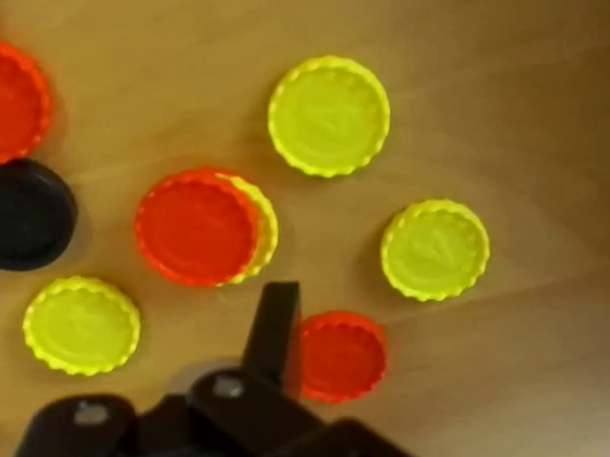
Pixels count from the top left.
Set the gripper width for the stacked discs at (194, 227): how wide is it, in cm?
3.7
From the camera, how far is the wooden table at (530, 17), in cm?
19.7
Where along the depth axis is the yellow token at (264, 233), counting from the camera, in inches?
8.2
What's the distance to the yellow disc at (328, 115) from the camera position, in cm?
20.0
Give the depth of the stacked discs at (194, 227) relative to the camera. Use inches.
7.9
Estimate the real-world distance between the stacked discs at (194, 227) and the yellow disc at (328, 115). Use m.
0.046
